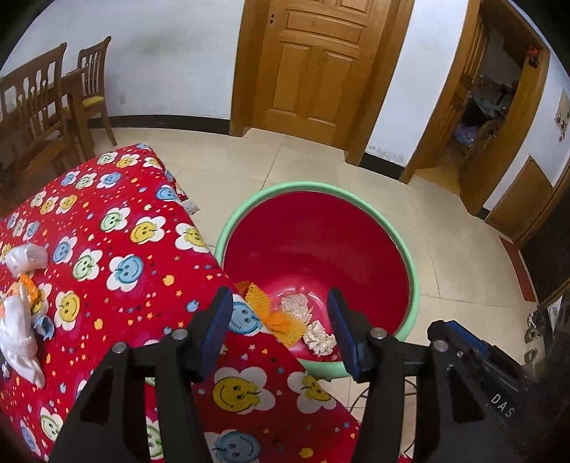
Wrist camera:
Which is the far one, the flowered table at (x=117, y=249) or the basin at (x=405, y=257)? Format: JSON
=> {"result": "basin"}
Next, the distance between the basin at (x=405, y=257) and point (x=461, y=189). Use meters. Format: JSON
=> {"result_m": 2.27}
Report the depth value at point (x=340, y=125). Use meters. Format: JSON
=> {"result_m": 1.47}
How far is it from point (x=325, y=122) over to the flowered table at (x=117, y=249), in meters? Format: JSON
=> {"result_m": 1.65}
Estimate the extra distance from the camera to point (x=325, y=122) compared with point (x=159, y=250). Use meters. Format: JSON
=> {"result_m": 1.31}
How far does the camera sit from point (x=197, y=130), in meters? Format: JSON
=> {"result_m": 1.48}
